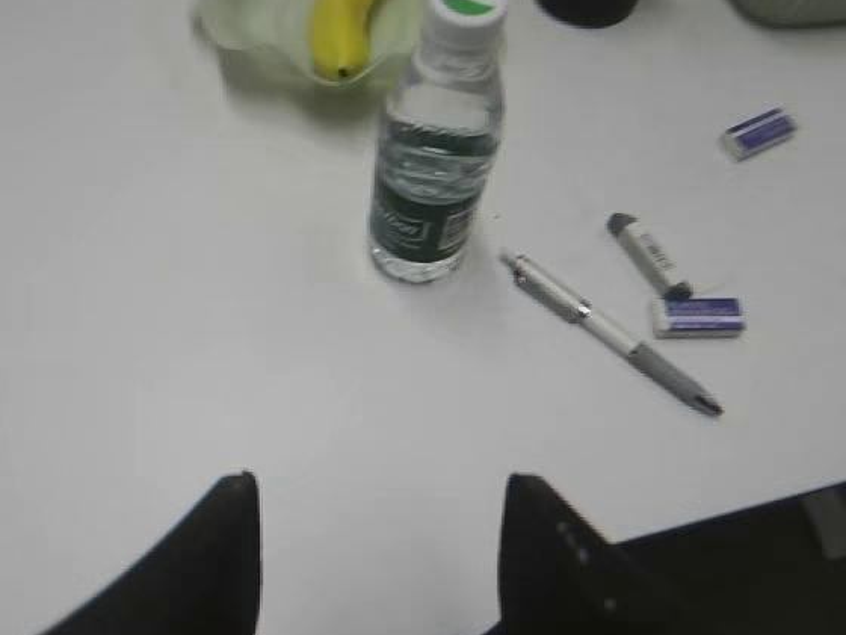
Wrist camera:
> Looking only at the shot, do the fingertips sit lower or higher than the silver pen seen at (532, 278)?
lower
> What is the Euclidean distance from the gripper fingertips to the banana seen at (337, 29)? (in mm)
about 381 millimetres
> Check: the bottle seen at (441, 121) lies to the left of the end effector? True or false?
false
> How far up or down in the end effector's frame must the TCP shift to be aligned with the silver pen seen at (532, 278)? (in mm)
down by 49 millimetres
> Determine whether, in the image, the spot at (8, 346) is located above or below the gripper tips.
above
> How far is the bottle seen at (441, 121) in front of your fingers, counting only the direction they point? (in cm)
about 22.8 centimetres
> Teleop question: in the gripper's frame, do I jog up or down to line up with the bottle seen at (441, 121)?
up
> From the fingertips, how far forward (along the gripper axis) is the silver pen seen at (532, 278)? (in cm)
about 30.1 centimetres
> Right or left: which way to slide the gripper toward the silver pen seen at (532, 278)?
right
